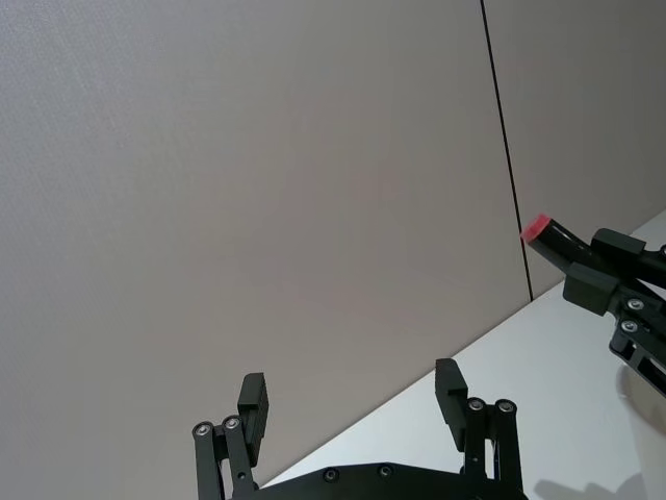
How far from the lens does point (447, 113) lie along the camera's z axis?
43.5cm

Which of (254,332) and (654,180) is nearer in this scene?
(254,332)

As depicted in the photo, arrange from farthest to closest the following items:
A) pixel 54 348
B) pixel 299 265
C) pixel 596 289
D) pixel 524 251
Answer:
pixel 524 251
pixel 299 265
pixel 54 348
pixel 596 289

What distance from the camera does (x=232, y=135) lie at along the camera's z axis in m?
0.332

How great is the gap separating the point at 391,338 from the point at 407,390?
59mm

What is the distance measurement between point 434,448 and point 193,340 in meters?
0.230

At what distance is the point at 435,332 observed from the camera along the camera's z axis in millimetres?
467

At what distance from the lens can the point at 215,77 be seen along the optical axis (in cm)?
31.9

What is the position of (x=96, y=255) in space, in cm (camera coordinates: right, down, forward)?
(-17.2, 0.3, 29.6)

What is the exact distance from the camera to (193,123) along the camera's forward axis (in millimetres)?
316

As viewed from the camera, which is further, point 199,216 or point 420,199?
point 420,199

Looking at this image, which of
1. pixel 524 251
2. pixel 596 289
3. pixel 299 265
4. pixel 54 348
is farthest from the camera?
pixel 524 251

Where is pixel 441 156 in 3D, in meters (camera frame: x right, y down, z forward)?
(0.118, -0.102, 0.440)

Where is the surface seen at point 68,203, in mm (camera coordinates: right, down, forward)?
(-184, -34, 283)

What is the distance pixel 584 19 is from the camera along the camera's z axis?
51.8 cm

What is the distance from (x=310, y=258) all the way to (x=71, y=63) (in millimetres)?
232

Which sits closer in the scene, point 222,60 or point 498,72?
point 222,60

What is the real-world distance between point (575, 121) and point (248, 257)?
0.473 meters

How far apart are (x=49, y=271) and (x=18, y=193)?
0.182ft

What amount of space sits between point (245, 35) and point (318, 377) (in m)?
0.311

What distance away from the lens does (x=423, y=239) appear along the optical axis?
0.443 m

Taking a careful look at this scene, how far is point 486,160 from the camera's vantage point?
0.472m

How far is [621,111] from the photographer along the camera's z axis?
1.930 ft
